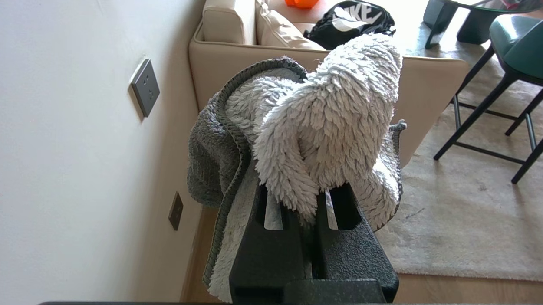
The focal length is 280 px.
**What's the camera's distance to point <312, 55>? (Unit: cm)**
80.9 cm

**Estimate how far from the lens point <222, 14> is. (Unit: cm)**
77.5 cm

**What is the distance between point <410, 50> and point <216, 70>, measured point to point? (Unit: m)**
1.845 m

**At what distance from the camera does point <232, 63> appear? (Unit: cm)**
82.6 cm

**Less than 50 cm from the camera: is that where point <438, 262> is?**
No

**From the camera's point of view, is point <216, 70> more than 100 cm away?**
No

